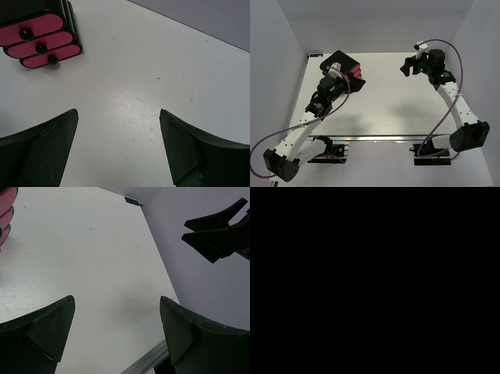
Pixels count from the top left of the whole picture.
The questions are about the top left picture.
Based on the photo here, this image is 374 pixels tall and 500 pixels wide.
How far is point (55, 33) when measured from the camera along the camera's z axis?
0.40 meters

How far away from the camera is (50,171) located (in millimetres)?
96

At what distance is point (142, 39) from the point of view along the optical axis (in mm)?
508

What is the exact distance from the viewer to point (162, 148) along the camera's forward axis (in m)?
0.40

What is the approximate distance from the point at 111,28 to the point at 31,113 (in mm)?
379

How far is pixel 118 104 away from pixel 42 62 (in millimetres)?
279

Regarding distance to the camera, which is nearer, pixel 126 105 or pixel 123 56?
pixel 126 105

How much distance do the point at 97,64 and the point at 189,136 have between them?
0.44 metres

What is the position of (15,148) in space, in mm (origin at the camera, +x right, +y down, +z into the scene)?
(-47, 23, 65)

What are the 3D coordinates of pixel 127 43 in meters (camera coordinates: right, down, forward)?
(0.007, -0.173, 0.507)

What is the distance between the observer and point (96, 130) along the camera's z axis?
0.43 m

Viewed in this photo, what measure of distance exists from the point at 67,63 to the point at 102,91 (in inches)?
6.18

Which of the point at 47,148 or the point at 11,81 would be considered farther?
the point at 11,81

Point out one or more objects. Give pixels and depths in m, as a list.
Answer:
- box (41, 36): 0.396 m

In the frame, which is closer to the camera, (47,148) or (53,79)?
(47,148)

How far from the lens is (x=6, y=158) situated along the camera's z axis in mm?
60

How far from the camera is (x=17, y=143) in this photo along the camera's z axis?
2.62 inches

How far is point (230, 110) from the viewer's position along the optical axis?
0.41 metres
